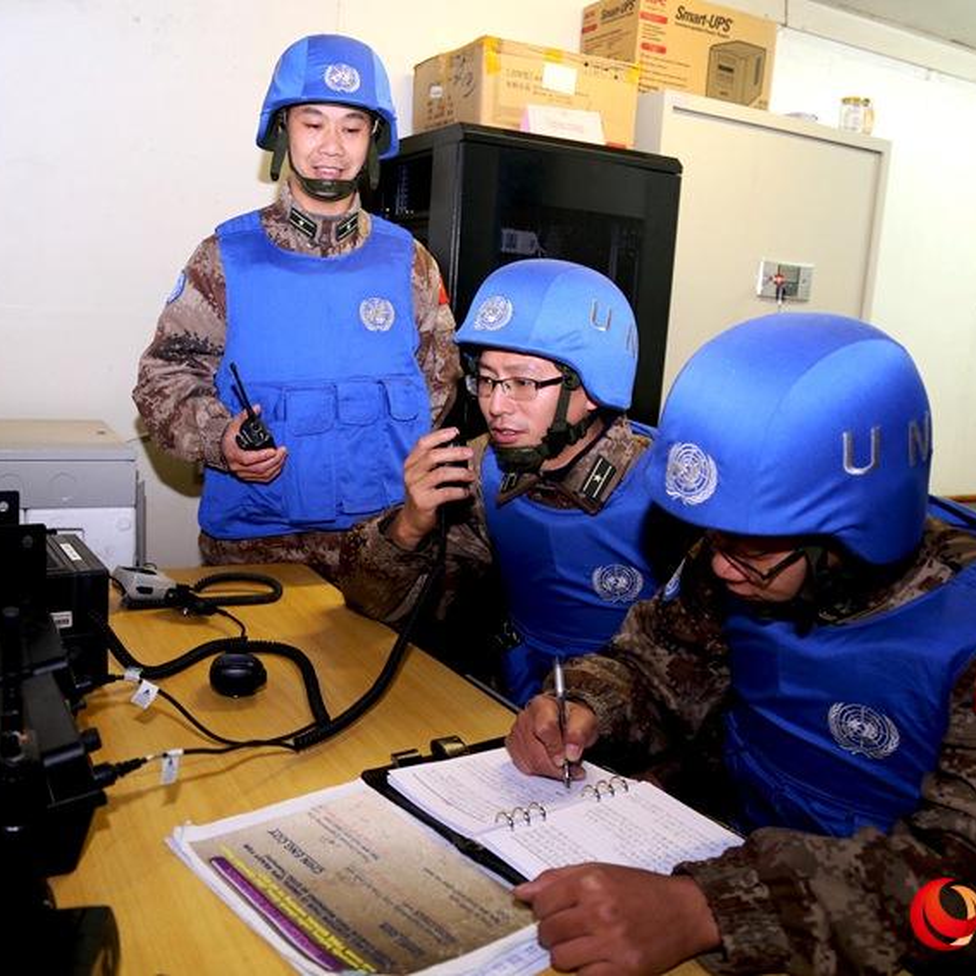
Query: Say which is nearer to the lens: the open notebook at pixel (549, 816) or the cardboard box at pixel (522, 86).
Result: the open notebook
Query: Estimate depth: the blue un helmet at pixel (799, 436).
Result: 103.9 centimeters
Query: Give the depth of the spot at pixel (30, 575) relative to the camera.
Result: 119.0 centimeters
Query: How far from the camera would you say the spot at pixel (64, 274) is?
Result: 242.9 centimeters
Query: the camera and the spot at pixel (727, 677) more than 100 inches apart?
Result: no
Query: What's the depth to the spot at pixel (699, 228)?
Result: 284.4 centimeters
